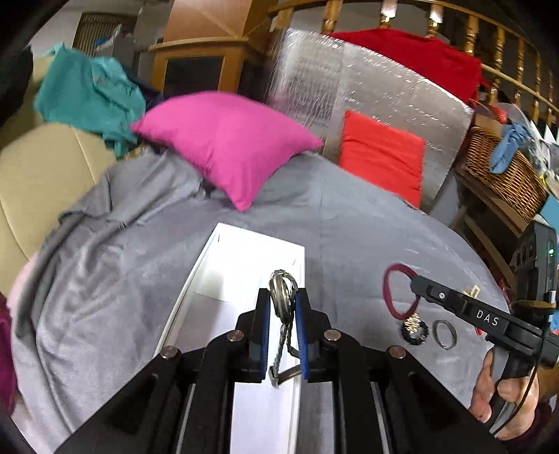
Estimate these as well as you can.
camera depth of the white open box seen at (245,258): 0.319 metres
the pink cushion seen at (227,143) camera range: 0.376 metres
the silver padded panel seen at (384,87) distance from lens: 0.689 metres
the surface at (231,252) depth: 0.323 metres
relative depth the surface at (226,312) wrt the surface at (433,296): 0.089 metres
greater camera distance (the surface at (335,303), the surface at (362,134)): the surface at (362,134)
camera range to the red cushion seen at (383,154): 0.761 metres
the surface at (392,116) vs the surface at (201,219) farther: the surface at (392,116)
